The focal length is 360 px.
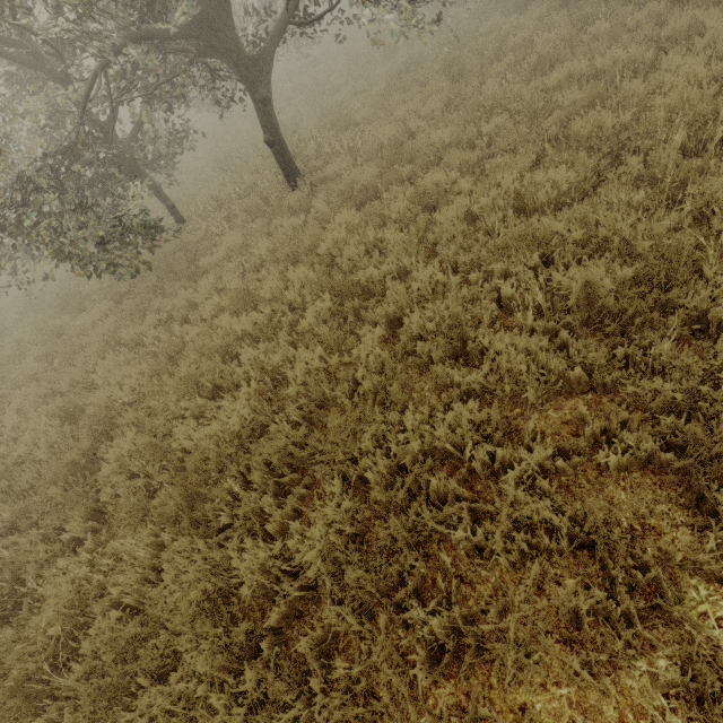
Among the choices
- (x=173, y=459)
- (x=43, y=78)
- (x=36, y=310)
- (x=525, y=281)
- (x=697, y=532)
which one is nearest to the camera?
(x=697, y=532)

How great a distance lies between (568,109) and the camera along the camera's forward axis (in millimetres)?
5504

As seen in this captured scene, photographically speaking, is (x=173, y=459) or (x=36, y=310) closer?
(x=173, y=459)

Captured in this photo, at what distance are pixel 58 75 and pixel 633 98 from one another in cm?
1124

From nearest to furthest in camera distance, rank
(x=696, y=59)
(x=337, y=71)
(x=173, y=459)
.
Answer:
1. (x=173, y=459)
2. (x=696, y=59)
3. (x=337, y=71)

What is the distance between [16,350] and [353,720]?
1145 cm

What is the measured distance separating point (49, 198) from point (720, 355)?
980 cm

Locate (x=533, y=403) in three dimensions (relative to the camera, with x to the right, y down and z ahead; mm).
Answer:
(1553, 382, 3258)

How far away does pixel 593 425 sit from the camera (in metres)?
2.77

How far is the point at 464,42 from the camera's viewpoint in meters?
10.7

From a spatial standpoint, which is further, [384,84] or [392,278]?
[384,84]

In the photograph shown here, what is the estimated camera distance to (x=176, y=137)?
10.6 meters

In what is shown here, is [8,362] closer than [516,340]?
No

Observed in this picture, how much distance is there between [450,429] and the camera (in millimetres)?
3164

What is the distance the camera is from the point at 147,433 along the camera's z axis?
4785 mm

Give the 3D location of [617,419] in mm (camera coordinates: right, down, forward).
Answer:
(1912, 435, 2701)

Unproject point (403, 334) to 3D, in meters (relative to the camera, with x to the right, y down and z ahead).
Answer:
(0.52, -0.32, 4.40)

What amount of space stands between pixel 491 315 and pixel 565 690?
9.43ft

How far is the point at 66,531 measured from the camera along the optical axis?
4.72 metres

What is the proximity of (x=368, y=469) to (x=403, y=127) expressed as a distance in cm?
858

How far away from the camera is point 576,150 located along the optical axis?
500cm

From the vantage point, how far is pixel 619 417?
2678mm
